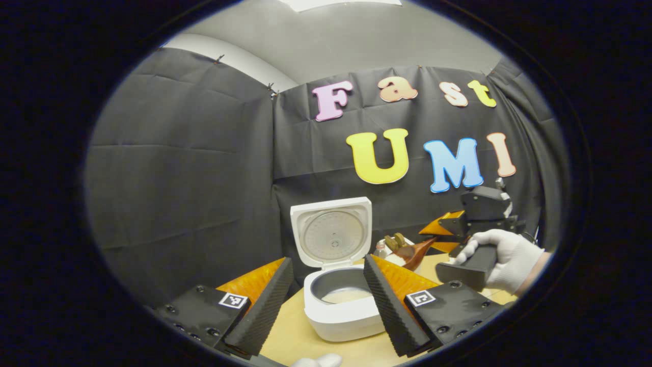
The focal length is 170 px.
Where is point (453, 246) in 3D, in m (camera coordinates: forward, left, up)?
(0.214, -0.237, -0.131)

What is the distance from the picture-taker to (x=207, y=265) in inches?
20.43

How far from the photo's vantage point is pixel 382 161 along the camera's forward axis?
85.8 centimetres

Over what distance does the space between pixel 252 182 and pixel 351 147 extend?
2.058ft

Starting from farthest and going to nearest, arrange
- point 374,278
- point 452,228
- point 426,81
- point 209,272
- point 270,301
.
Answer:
point 426,81, point 209,272, point 452,228, point 374,278, point 270,301

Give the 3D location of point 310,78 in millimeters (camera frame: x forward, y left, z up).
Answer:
(2268, 265, 2123)

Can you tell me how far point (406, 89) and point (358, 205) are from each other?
930 millimetres

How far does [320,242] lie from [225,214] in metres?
0.524

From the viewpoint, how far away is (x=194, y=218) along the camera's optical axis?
532 millimetres

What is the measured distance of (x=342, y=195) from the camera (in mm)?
927

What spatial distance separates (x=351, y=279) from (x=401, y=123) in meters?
0.922

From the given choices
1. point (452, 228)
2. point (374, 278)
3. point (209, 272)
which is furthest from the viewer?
point (209, 272)

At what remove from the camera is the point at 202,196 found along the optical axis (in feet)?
1.954

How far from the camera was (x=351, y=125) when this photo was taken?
922 millimetres

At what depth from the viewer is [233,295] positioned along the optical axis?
0.212ft

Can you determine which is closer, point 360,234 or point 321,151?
point 360,234

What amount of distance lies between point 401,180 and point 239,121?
1.031 meters

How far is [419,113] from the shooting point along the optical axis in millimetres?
766

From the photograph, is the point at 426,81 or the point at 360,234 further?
the point at 426,81

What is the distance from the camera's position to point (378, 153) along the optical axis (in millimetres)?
865

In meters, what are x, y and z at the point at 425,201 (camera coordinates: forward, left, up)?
(0.771, -0.541, -0.102)

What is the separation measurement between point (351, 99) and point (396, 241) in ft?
3.194

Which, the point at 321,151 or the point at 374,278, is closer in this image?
the point at 374,278
